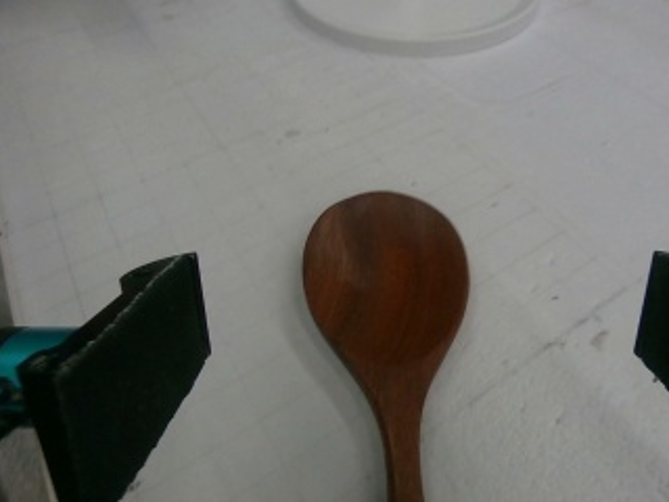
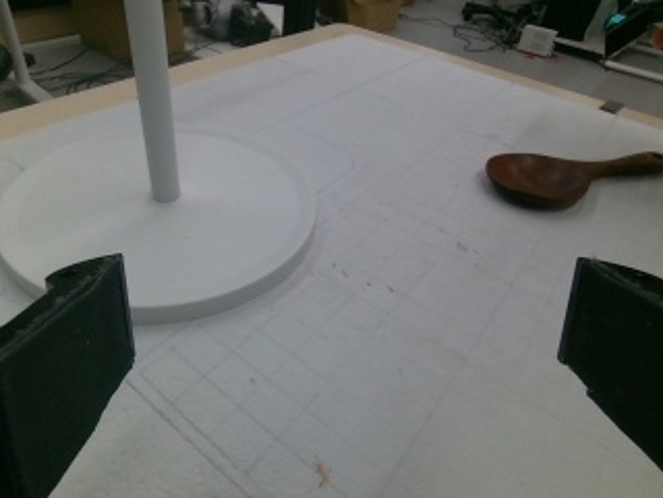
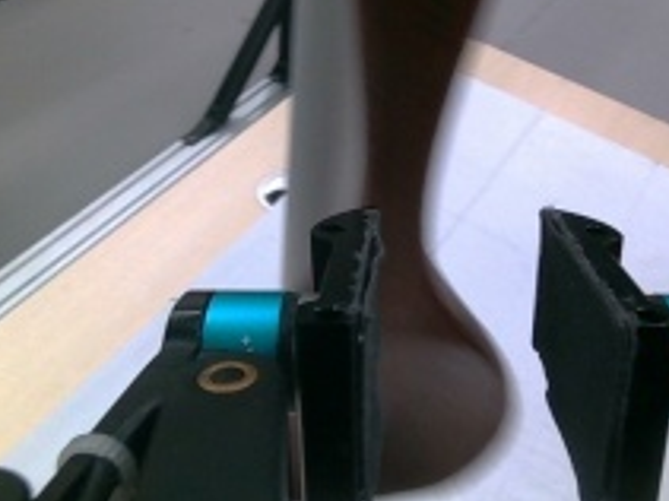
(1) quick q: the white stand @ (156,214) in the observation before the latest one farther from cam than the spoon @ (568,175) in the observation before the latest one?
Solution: No
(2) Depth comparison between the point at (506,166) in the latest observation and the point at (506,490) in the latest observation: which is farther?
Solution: The point at (506,166) in the latest observation
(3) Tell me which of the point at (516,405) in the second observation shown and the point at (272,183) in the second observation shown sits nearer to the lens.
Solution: The point at (516,405) in the second observation shown
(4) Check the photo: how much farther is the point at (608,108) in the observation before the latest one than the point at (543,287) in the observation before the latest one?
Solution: 0.320 m
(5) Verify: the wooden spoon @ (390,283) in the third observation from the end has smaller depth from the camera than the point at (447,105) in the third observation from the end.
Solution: Yes
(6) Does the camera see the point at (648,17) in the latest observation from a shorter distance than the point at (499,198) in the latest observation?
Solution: No
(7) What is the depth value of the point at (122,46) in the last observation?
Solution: 1.740 m
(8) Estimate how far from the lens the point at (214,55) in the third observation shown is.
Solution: 1.757 m
